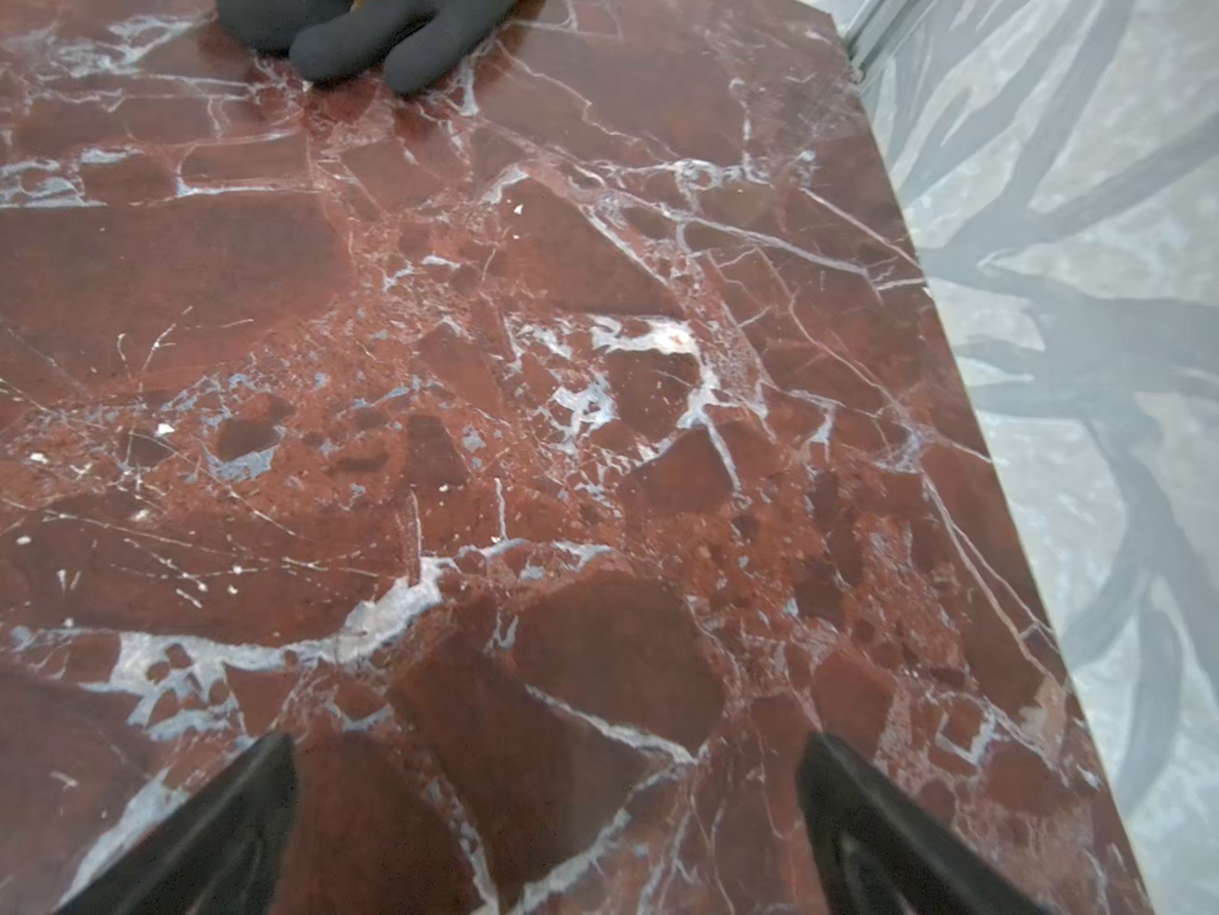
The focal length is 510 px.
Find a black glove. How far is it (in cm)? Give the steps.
Position in the image: (417, 36)
Edge pixels: (290, 47), (473, 47)
Apparent size = 473 − 290 = 183 px
Real size ≈ 8.1 cm
Distance = focal length × real size ÷ apparent size = 510 × 8.1 ÷ 183 = 22.6 cm
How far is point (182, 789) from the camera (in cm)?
12.7
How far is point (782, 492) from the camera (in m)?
0.22
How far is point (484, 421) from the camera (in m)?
0.19
